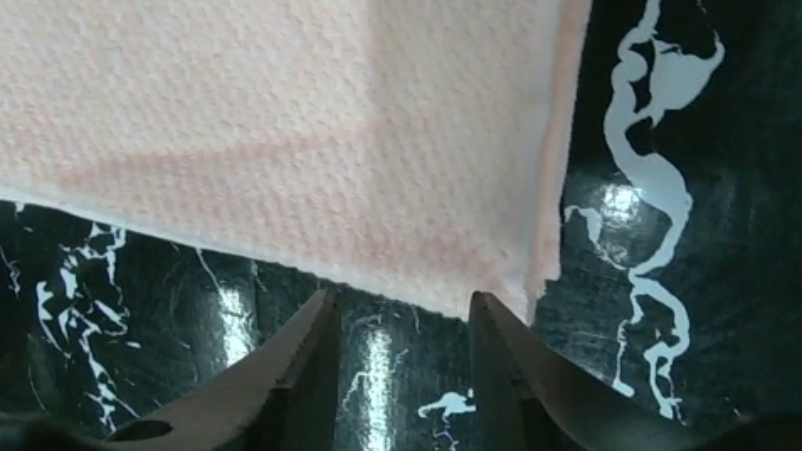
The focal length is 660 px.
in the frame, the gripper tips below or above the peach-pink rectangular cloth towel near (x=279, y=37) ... below
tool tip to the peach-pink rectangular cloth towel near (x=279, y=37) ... 2.9 inches
